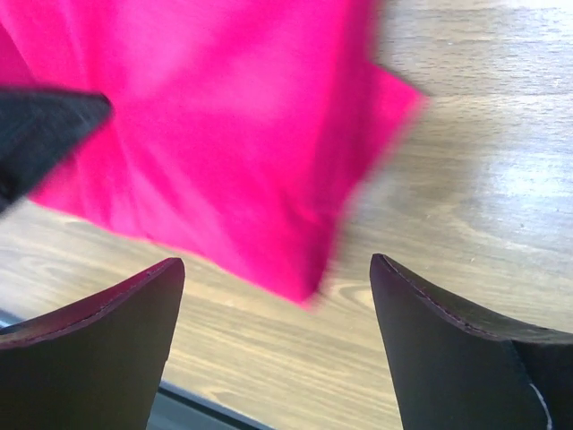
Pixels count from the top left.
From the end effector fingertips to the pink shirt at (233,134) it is 0.08 m.
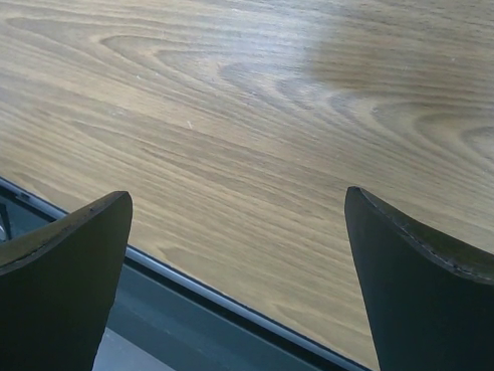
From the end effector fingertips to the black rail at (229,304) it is 0.20 m.
